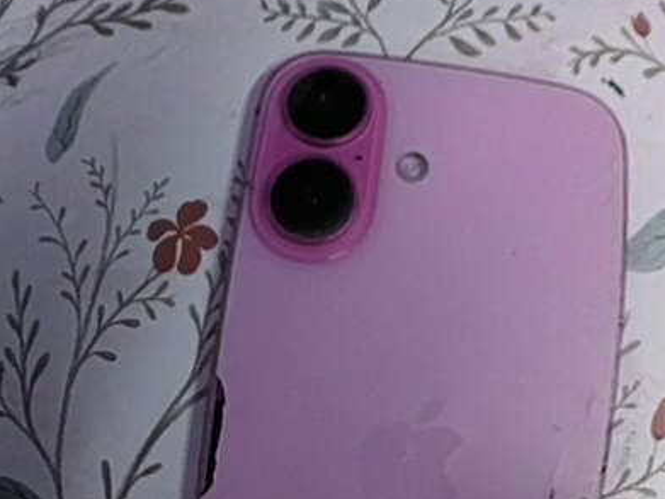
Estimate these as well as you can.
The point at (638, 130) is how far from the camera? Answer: About 10.9 centimeters from the camera.
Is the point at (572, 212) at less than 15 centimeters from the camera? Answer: Yes
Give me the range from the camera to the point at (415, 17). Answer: 11.6 centimeters.
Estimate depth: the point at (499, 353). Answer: The point at (499, 353) sits about 9.8 centimeters away.
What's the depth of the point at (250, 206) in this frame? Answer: It's roughly 10.3 centimeters from the lens.
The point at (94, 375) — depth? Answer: The point at (94, 375) sits about 10.4 centimeters away.
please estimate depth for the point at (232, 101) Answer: I'd say 11.4 centimeters.
